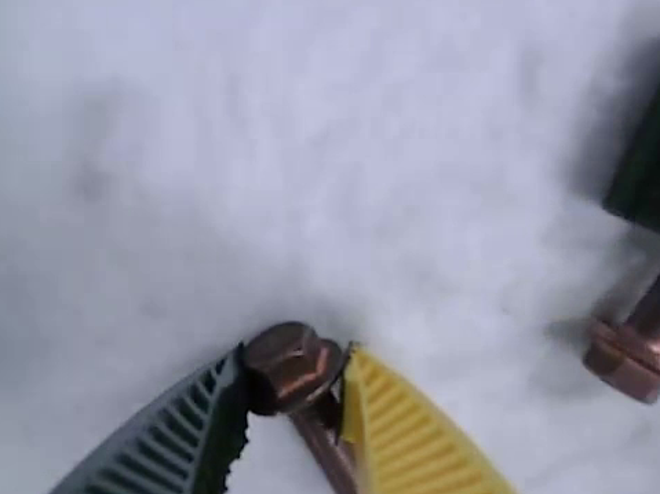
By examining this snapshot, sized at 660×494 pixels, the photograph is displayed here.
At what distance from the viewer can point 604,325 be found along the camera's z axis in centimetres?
11.6

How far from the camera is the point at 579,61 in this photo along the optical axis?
110mm

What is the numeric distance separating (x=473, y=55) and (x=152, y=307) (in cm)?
7.5

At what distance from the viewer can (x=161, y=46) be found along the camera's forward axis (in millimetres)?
107

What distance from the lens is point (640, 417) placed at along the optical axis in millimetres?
131

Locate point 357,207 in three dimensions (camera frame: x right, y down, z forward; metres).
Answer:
(0.005, -0.007, 0.116)

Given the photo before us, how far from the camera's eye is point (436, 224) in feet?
0.386

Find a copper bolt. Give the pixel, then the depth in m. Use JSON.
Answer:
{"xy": [292, 366], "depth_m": 0.112}

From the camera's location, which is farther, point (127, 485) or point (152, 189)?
point (152, 189)

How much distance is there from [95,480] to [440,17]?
91mm

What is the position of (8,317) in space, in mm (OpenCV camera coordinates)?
(-63, 14, 120)

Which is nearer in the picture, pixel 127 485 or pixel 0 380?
pixel 127 485

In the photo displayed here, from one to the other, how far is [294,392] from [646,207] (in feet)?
0.221

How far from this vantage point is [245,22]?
10.7 centimetres

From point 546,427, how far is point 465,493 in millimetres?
48

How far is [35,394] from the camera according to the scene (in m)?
0.126

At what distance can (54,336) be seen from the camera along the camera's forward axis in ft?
0.400
